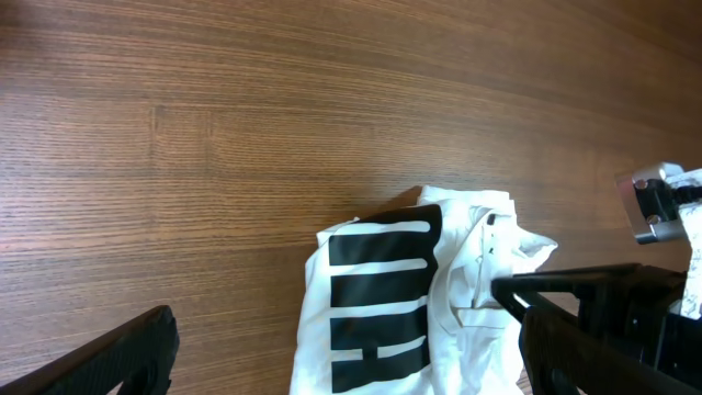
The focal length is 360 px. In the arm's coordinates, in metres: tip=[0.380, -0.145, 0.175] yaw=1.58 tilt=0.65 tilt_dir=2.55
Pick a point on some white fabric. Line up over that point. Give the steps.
White fabric: pixel (484, 251)
Spot straight below the gripper: (251, 258)
Offset right in the picture: about 0.153 m
Offset up in the picture: about 0.007 m
Picture right, in the arm's axes = (cos(yaw), sin(yaw)) = (cos(1.58), sin(1.58)) = (-0.009, 1.000)
Picture up, in the arm's axes = (-sin(yaw), cos(yaw)) = (-1.000, -0.009)
Move = offset right * picture right + offset up * picture up = 0.153 * (-0.009, 1.000) + 0.007 * (-1.000, -0.009) = (-0.008, 0.153) m
New position = tip + move = (0.380, -0.145) + (-0.008, 0.153) = (0.372, 0.008) m
Distance to move = sqrt((-0.008)^2 + 0.153^2) = 0.153 m
Lined up before the move (within 0.02 m)? 0.153 >= 0.02, so no
